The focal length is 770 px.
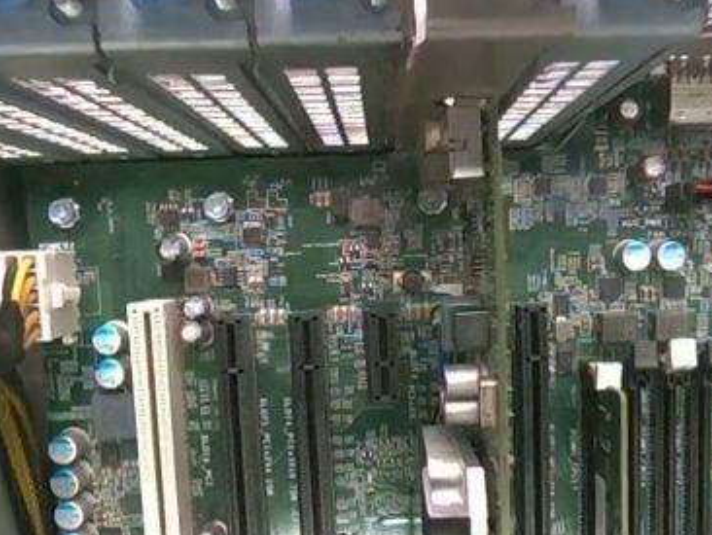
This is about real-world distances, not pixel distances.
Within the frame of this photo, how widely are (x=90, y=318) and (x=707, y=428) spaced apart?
6.93 inches

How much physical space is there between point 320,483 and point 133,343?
0.209 ft

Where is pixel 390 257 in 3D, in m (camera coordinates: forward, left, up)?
(0.214, -0.010, 0.002)

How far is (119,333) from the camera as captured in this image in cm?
21.1

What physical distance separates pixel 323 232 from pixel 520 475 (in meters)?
0.088

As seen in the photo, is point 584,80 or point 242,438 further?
point 242,438

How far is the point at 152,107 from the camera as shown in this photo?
0.145 meters

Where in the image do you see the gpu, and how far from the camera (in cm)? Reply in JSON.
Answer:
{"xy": [460, 518], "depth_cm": 13.3}

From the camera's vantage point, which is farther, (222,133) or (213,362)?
(213,362)

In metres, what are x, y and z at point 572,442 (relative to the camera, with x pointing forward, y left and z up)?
(0.212, -0.062, -0.050)

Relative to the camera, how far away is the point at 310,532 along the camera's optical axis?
215 mm

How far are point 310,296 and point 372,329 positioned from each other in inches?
0.78

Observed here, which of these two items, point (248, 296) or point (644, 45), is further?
point (248, 296)

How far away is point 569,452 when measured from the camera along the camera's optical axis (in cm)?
21.2

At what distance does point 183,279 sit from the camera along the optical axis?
0.710ft

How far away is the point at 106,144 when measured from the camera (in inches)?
7.48

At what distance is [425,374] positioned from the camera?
21.4 centimetres

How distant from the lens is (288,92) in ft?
0.446

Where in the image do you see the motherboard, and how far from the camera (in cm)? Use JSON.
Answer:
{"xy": [333, 248], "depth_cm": 21.5}
